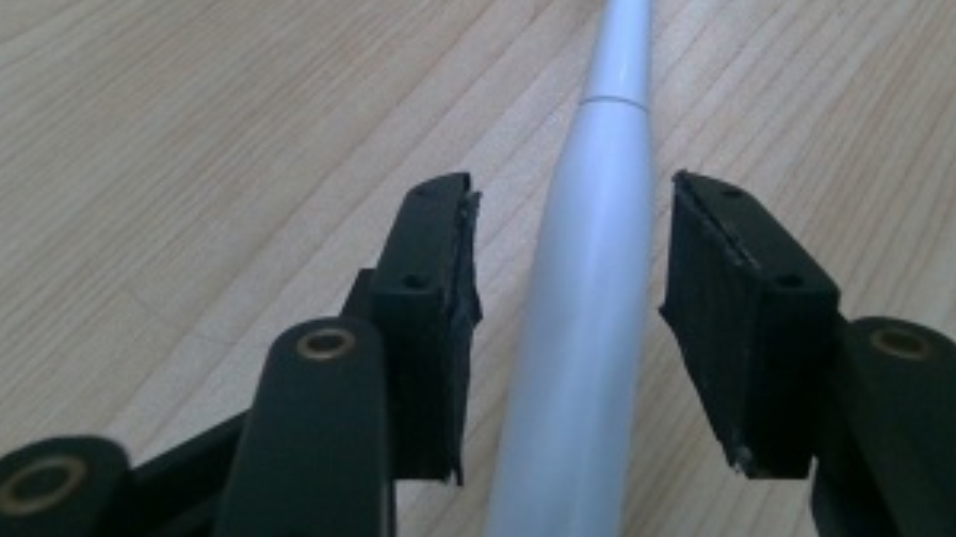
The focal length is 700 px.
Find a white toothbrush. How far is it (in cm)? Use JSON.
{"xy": [583, 362], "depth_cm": 13.3}
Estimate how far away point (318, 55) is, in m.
0.174
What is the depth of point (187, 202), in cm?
16.4
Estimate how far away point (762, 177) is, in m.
0.162
